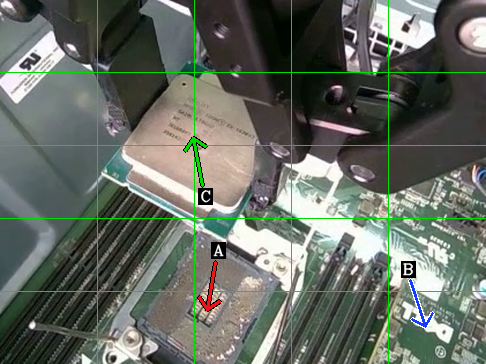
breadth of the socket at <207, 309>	1.9 in
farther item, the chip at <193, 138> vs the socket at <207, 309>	The socket
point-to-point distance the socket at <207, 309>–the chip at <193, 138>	5.0 in
